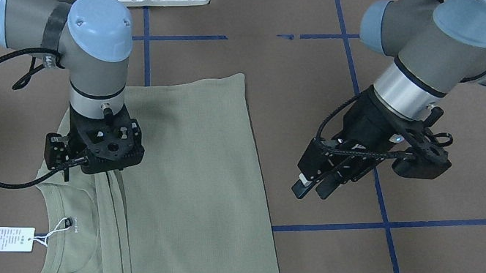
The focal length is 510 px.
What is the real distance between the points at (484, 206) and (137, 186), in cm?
60.5
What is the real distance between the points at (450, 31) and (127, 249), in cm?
54.2
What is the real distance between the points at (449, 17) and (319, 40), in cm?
47.4
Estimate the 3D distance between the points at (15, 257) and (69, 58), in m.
0.365
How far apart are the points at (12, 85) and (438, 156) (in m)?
0.719
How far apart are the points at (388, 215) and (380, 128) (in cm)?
29.6
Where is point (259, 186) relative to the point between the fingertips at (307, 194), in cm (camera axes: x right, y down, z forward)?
-5.3, -0.7, 12.4
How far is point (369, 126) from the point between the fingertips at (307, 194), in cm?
15.5
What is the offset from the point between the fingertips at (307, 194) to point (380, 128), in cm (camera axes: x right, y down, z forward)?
6.1, -8.8, -12.0
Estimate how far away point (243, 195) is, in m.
0.857
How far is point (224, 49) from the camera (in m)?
1.000
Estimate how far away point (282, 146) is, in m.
0.914
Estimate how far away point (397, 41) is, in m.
0.707
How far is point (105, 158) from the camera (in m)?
0.671
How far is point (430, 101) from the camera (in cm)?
59.8
